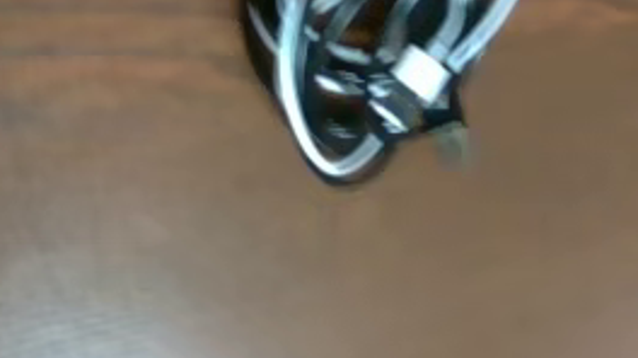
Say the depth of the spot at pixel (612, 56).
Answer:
34.8 centimeters
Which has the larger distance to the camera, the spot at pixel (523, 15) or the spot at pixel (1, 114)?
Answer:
the spot at pixel (523, 15)
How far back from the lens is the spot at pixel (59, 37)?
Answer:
25.2 centimeters
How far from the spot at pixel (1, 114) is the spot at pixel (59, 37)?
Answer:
3.1 centimeters
